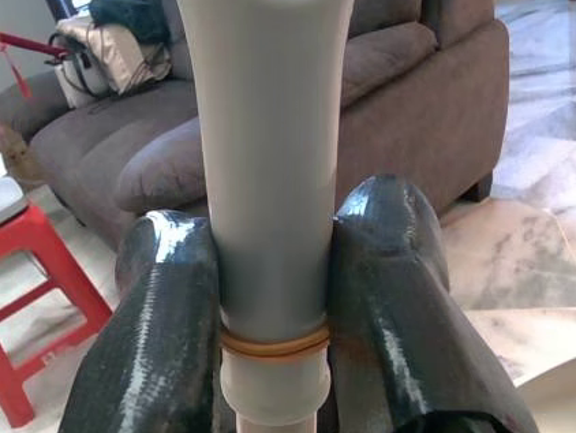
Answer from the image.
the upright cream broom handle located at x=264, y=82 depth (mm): 72
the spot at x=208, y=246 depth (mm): 88
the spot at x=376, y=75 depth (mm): 1021
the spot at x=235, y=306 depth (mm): 95
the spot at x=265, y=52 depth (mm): 70
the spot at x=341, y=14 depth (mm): 74
